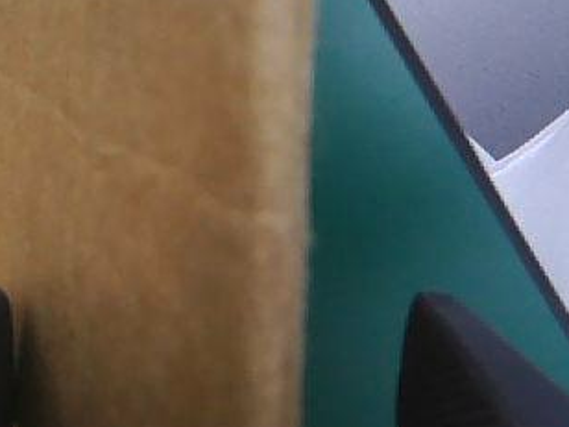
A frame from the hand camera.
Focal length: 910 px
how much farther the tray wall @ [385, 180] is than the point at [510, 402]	5 centimetres
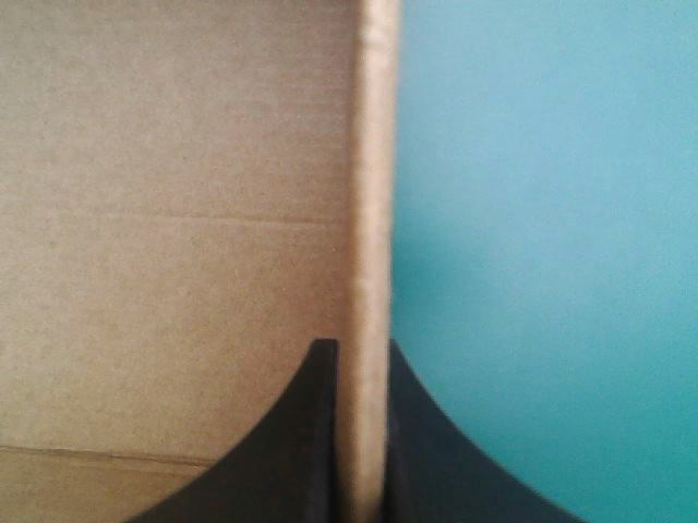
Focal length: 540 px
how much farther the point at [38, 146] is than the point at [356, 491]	9 centimetres
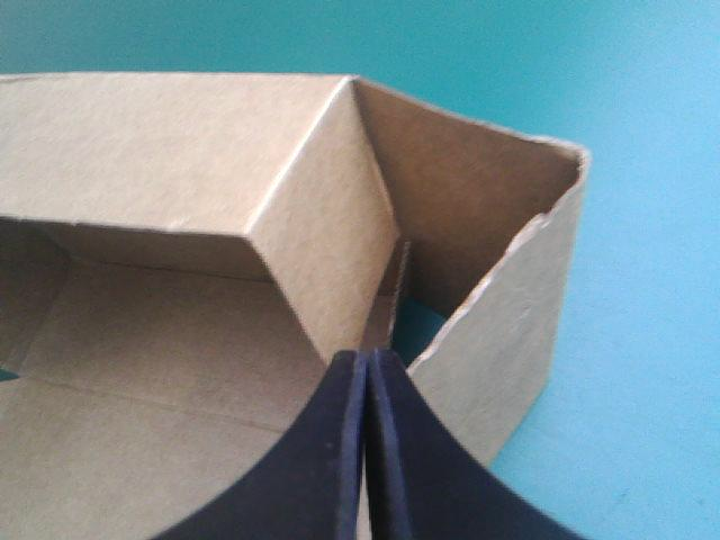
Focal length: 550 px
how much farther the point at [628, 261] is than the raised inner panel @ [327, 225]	12 centimetres
